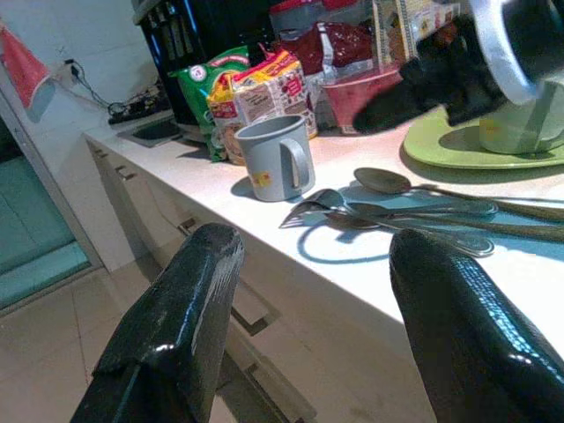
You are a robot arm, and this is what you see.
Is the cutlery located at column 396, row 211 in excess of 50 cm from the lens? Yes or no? no
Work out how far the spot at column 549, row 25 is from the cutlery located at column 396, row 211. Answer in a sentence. From the spot at column 549, row 25 to the cutlery located at column 396, row 211 it is 17.1 cm.
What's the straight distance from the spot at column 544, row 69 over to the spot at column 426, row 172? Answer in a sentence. The estimated distance from the spot at column 426, row 172 to the spot at column 544, row 69 is 19.6 cm.
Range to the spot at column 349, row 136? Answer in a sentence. The depth of the spot at column 349, row 136 is 56.1 cm.
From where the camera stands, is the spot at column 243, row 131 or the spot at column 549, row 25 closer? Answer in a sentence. Of the spot at column 243, row 131 and the spot at column 549, row 25, the shallower in depth is the spot at column 549, row 25.
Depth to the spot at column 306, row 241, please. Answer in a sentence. Along the camera's viewing axis, the spot at column 306, row 241 is 32.2 cm out.
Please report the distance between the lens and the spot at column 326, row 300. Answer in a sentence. Relative to the camera, the spot at column 326, row 300 sits at a depth of 28.2 cm.
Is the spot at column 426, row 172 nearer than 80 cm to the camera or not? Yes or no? yes
